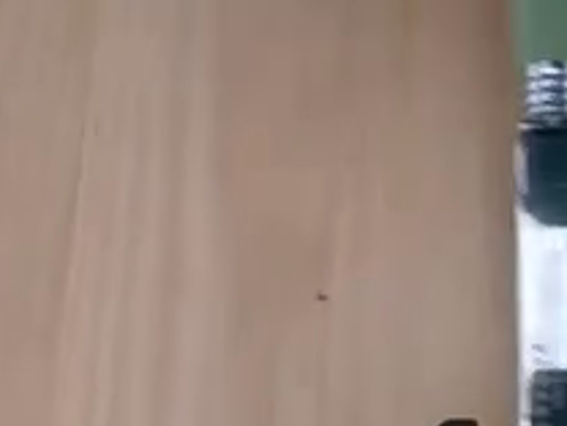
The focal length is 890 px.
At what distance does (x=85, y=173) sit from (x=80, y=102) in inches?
0.54

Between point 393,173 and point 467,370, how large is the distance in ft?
0.121

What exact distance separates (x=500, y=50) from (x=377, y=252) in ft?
0.139

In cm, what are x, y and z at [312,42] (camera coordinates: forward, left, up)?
(16.7, -0.6, 3.0)

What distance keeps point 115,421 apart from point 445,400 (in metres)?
0.056

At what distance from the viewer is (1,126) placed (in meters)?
0.178

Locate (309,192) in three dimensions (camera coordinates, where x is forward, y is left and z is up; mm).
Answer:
(159, -5, 3)

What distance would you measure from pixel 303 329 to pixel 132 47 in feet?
0.205

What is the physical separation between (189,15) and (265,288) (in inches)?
2.13

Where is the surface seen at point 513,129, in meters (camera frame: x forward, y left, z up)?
(0.152, -0.040, 0.015)

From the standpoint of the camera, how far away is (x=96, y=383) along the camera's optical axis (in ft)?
0.521

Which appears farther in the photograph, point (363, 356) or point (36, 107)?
point (36, 107)

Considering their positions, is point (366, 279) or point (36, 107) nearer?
point (366, 279)

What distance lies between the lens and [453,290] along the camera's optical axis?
147mm

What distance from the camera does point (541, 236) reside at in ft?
0.438

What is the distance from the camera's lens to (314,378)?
0.488 ft

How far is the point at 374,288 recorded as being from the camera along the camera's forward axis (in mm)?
151

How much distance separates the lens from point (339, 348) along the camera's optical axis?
5.87 inches

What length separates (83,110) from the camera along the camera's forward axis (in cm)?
17.5

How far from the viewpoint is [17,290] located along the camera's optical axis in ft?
0.550
